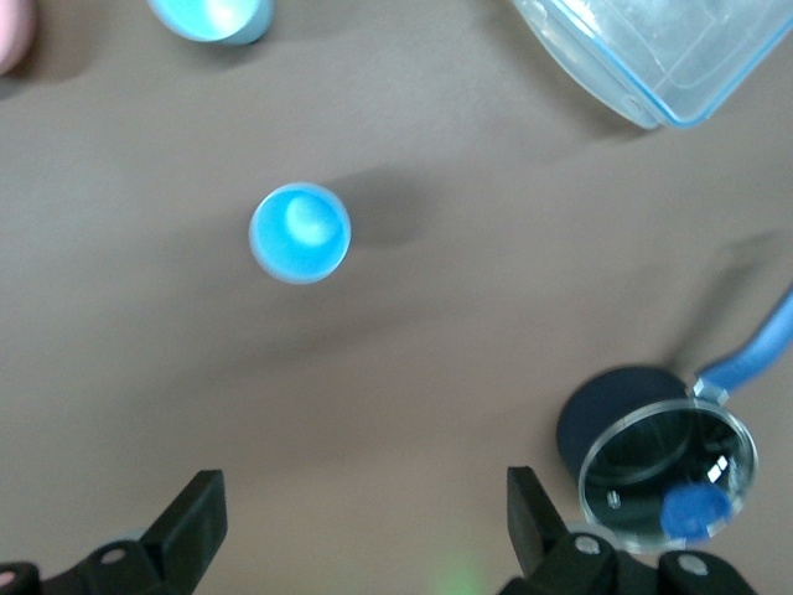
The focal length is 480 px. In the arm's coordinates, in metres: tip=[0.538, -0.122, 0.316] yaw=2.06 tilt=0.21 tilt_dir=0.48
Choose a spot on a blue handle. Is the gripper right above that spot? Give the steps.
Blue handle: pixel (751, 356)
Going straight down, the gripper lands at: (385, 256)
Offset right in the picture ~ 0.314 m
Offset up in the picture ~ -0.070 m
Picture right, in the arm's axes = (cos(yaw), sin(yaw)) = (cos(2.06), sin(2.06)) = (-0.470, 0.883)
Picture up, in the arm's axes = (-sin(yaw), cos(yaw)) = (-0.883, -0.470)
Move = offset right * picture right + offset up * picture up = 0.314 * (-0.470, 0.883) + (-0.070) * (-0.883, -0.470) = (-0.086, 0.310) m
New position = tip + move = (0.538, -0.122) + (-0.086, 0.310) = (0.452, 0.188) m
Distance to move = sqrt((-0.086)**2 + 0.310**2) = 0.322 m
Lined up (within 0.02 m)? 0.322 >= 0.02, so no
